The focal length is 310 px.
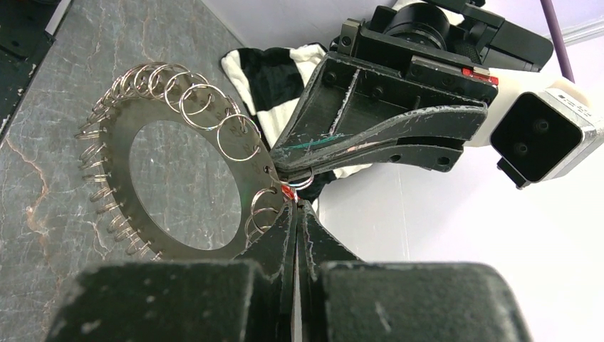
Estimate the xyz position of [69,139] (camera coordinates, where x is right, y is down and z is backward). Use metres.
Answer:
(-0.278, -0.039, -0.367)

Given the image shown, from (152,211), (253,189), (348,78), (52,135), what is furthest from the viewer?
(152,211)

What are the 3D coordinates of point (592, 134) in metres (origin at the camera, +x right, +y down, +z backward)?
(0.150, -0.019, -0.157)

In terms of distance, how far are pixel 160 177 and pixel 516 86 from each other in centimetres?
44.8

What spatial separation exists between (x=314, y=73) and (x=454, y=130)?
88mm

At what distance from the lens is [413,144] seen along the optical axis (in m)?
0.185

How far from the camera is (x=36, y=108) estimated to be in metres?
0.344

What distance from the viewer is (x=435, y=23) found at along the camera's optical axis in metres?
0.230

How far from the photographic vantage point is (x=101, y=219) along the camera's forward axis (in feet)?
1.248

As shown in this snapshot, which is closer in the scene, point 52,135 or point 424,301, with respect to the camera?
point 424,301

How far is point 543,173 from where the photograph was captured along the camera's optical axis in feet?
0.577

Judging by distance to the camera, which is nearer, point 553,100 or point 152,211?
point 553,100

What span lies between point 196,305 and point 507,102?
209 millimetres

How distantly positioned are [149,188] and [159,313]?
463mm

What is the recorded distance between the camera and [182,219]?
0.485 metres

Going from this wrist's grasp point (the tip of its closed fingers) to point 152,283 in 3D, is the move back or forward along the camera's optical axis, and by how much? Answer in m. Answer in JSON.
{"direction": "back", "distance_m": 0.117}

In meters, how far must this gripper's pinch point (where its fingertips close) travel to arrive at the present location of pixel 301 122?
0.051

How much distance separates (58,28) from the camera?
0.381 m

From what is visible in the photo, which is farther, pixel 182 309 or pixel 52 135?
pixel 52 135

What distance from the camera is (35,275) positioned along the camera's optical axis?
0.315 meters

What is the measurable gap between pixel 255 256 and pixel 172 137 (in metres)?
0.468

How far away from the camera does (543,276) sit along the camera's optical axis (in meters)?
0.639

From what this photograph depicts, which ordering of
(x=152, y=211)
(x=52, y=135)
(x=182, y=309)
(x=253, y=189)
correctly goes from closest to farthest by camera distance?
(x=182, y=309) < (x=253, y=189) < (x=52, y=135) < (x=152, y=211)

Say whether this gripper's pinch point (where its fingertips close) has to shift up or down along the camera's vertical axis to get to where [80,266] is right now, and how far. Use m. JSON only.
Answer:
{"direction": "down", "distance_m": 0.091}

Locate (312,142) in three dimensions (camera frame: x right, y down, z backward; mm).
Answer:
(6, -15, -163)

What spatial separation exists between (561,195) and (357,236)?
1.552ft

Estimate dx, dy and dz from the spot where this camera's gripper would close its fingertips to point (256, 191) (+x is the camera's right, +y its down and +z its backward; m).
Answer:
(-0.021, -0.007, -0.007)
